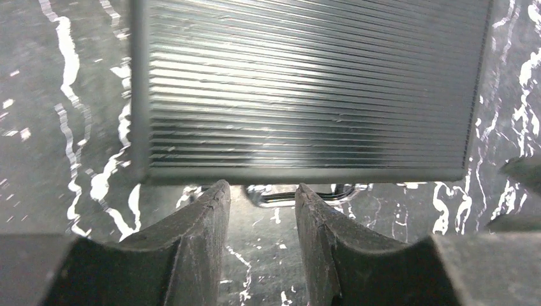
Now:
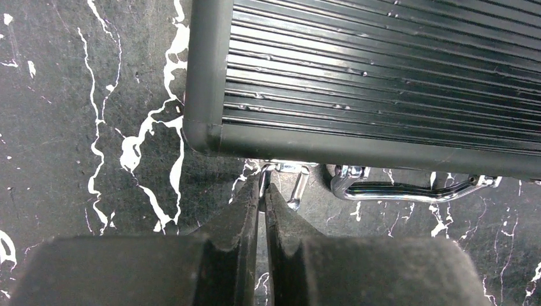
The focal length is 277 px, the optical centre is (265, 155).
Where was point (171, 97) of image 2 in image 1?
[126, 145]
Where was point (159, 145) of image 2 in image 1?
[121, 179]
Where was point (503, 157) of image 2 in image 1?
[348, 171]
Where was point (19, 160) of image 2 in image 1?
[17, 198]
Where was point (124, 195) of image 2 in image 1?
[95, 217]
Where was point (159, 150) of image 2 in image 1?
[121, 183]
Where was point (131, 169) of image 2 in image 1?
[99, 199]
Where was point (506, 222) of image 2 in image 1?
[398, 215]
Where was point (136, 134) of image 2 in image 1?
[102, 172]
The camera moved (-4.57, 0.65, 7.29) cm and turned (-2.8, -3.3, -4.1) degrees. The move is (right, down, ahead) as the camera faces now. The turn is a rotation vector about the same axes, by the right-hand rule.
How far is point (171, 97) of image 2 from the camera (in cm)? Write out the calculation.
Match in image 1: (126, 145)
Lens distortion: small
With the camera's turn undone = (126, 145) rotated by (2.8, 3.3, 4.1) degrees = (146, 123)
Shift in y = 123 - 97 = 26 px
Pixels from centre = 123 - 155 = -32 px
Depth = (focal length * move down - pixels from centre * move ahead) / shift = (277 * 0.65 - (-32) * 7.29) / 26 = (180.05 - (-233.28)) / 26 = 413.33 / 26 = 15.9 cm
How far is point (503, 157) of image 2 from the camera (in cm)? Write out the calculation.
Match in image 1: (348, 171)
Lens distortion: small
With the camera's turn undone = (348, 171) rotated by (2.8, 3.3, 4.1) degrees = (365, 164)
Shift in x = 365 - 503 = -138 px
Pixels from centre = 365 - 265 = 100 px
Depth = (focal length * move right - pixels from centre * move ahead) / shift = (277 * (-4.57) - 100 * 7.29) / (-138) = (-1265.89 - 729) / (-138) = -1994.89 / (-138) = 14.5 cm
